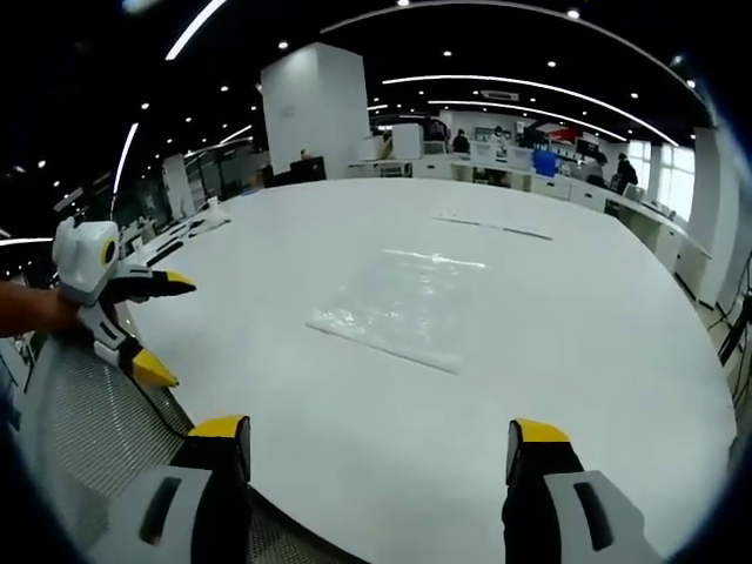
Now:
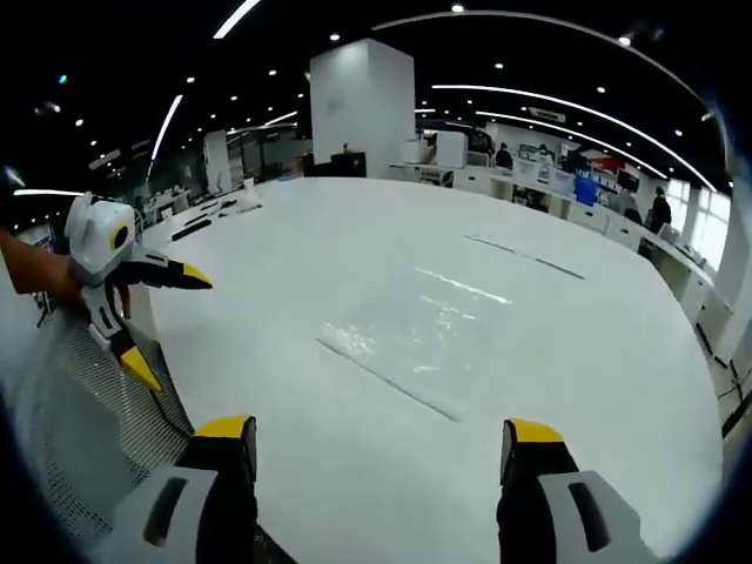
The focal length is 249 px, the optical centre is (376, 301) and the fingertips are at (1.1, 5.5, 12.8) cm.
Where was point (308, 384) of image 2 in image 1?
[304, 365]
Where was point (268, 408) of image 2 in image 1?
[264, 396]
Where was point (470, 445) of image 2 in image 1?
[471, 394]
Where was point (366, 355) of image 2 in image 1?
[355, 330]
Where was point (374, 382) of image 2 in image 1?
[366, 351]
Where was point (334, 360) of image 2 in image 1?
[324, 339]
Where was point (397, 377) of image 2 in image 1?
[388, 344]
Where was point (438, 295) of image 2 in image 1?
[416, 270]
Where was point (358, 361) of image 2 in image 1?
[349, 336]
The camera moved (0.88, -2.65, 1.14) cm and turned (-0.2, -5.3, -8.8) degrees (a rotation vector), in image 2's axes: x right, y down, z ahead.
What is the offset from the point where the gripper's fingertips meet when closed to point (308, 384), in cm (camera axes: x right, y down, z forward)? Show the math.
Match in image 1: (304, 365)
Lens distortion: too large to triangulate
Depth by eye ≈ 21.4 cm
Right of the camera ≈ -6.3 cm
Down from the camera ≈ 7.7 cm
Offset = (right, down, depth) − fingertips = (-6.3, 7.7, 21.4) − (1.1, 5.5, 12.8) = (-7.4, 2.2, 8.6) cm
Would the fingertips close on that exact spot? no
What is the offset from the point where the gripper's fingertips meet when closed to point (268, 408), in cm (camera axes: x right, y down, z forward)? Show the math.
Match in image 1: (264, 396)
Lens distortion: too large to triangulate
Depth by eye ≈ 19.1 cm
Right of the camera ≈ -9.6 cm
Down from the camera ≈ 9.5 cm
Offset = (right, down, depth) − fingertips = (-9.6, 9.5, 19.1) − (1.1, 5.5, 12.8) = (-10.7, 4.0, 6.3) cm
Would the fingertips close on that exact spot? no
